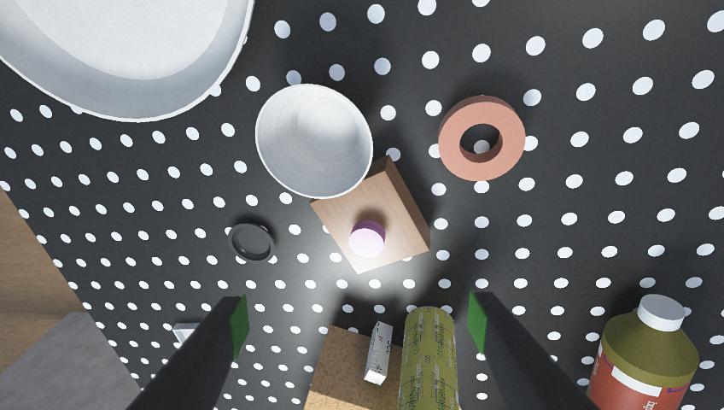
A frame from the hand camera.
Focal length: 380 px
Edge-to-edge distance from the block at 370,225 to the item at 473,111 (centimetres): 4.1
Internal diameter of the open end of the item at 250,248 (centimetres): 4.3
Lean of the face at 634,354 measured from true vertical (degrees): 33
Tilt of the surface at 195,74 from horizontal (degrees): 31
